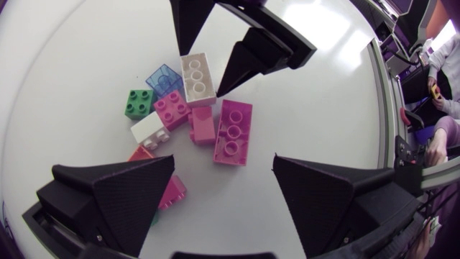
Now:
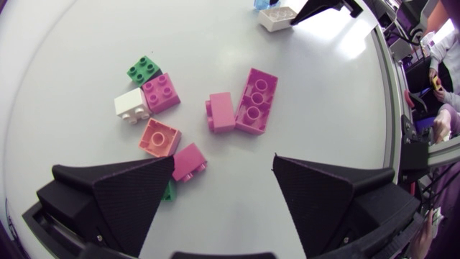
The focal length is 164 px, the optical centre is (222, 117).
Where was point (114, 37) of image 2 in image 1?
[103, 58]
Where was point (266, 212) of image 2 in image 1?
[243, 239]
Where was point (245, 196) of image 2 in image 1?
[222, 224]
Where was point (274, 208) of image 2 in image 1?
[251, 235]
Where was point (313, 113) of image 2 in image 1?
[297, 142]
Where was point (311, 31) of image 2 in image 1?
hidden
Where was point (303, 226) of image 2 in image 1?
on the gripper
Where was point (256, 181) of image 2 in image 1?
[234, 210]
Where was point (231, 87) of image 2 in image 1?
hidden
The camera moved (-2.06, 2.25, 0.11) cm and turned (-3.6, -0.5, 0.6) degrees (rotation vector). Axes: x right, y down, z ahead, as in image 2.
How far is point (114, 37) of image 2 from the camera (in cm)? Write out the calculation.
Match in image 1: (103, 58)
Lens distortion: too large to triangulate
Depth ≈ 20.2 cm
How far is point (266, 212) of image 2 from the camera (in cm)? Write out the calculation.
Match in image 1: (243, 239)
Lens distortion: too large to triangulate
Depth ≈ 14.8 cm
